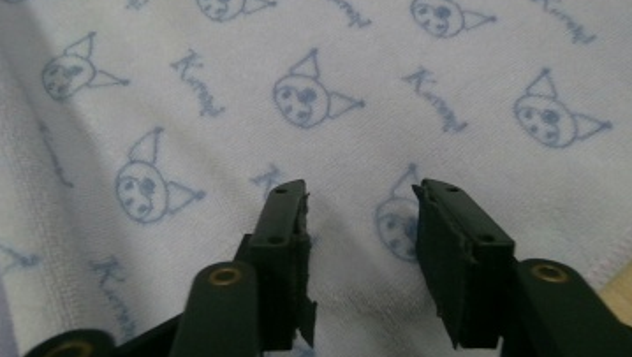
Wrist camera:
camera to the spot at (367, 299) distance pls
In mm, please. Its depth is about 104 mm.
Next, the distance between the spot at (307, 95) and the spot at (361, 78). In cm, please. They're about 2.3 cm apart.
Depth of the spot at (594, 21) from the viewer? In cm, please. It's 15.9 cm away.
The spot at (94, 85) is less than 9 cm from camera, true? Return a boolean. False
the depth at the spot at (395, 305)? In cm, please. It's roughly 10.3 cm from the lens.
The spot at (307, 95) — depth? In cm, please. Close to 14.3 cm.
